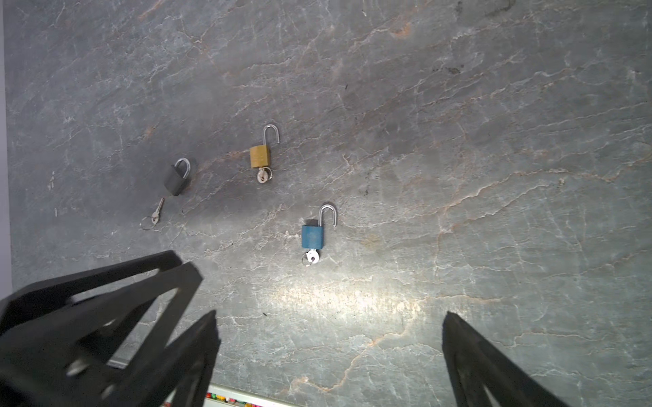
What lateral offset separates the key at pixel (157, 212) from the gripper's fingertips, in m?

It comes to 0.257 metres to the left.

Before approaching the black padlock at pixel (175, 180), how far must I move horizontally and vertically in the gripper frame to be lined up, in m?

The gripper should go 0.214 metres to the left and 0.039 metres down.

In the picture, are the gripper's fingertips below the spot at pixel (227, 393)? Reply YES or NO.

NO.

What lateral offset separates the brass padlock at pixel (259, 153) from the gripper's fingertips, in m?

It comes to 0.083 metres to the left.

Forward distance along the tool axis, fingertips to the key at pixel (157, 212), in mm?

239 millimetres in the pointing direction.

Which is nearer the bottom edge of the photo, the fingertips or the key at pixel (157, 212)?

The fingertips are closer to the bottom edge than the key at pixel (157, 212).

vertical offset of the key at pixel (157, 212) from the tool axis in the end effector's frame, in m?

In the gripper's own frame, the vertical correction needed to align with the key at pixel (157, 212) is 0.090 metres down.

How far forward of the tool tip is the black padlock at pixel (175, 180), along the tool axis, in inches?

Still 9.4 inches.

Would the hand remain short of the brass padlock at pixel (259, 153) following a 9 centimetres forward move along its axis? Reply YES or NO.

YES

